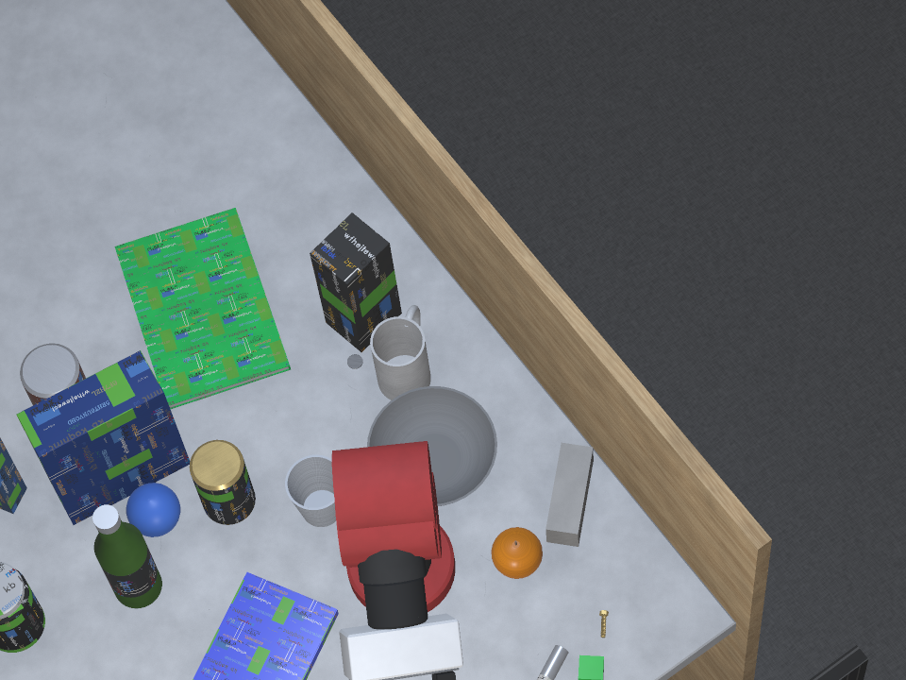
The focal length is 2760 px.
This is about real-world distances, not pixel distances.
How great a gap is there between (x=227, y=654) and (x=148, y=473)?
0.254 meters

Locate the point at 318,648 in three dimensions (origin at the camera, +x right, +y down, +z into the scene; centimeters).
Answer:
(-16.2, 37.1, 332.0)

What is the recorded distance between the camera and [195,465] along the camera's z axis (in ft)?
10.875

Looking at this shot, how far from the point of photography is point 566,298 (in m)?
3.237

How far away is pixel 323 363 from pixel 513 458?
10.89 inches

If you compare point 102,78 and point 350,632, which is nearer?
point 350,632

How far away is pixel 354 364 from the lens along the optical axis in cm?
349.1

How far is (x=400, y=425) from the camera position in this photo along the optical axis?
3.438 metres

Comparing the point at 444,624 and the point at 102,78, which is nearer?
the point at 444,624

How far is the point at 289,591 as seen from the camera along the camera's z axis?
3351 millimetres

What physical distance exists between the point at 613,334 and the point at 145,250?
0.966m

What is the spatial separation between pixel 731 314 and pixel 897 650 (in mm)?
592

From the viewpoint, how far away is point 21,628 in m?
3.294

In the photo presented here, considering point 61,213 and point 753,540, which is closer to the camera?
point 753,540

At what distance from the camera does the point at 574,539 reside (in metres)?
3.352

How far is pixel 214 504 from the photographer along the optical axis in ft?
10.984

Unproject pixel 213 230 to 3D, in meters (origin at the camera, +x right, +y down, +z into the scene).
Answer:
(-0.310, -0.141, 3.572)
